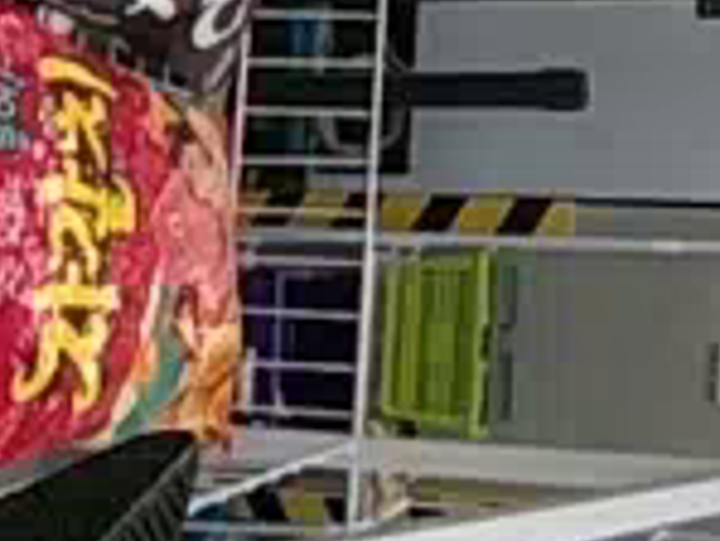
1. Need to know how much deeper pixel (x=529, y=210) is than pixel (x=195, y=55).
Around 68.1 inches, I think.
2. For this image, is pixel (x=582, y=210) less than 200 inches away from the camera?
yes
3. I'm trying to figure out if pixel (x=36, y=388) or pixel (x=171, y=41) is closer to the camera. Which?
Pretty sure it's pixel (x=36, y=388).
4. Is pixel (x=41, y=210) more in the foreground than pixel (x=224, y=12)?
yes
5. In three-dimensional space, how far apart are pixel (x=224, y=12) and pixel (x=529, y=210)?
Approximately 70.4 inches.
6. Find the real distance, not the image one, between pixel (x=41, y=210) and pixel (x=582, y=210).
Around 75.4 inches, point to point.
